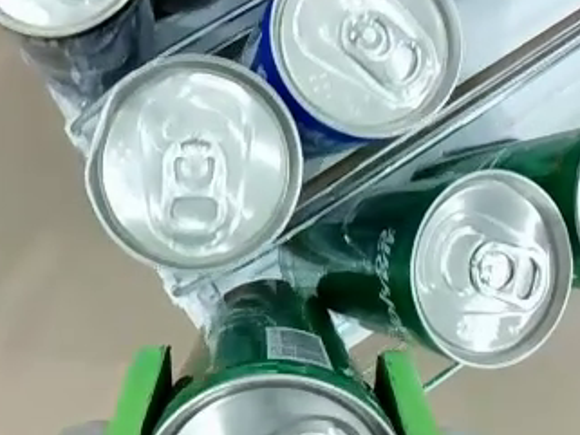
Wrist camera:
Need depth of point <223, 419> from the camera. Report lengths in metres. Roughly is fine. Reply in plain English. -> Point <223, 419> sits 0.10 m from the camera.
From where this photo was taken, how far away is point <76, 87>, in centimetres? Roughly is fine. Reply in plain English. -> The camera sees point <76, 87> at a depth of 24 cm.
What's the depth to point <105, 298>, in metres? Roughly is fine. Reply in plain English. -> The z-distance from the camera to point <105, 298> is 0.28 m.
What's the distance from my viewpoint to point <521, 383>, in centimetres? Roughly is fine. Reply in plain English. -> From the viewpoint of this photo, point <521, 383> is 33 cm away.
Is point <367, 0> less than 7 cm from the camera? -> no
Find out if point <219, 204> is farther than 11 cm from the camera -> yes
